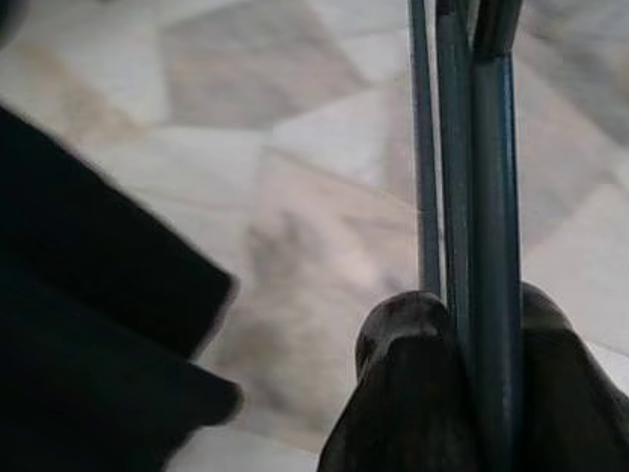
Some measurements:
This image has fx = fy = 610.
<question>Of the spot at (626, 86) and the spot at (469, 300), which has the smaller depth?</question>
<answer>I'd say the spot at (469, 300).</answer>
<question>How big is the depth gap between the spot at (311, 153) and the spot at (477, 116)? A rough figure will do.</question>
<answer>The spot at (311, 153) is 31 in farther back.</answer>
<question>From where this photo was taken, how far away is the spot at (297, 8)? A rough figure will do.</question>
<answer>It's roughly 36 in from the lens.</answer>
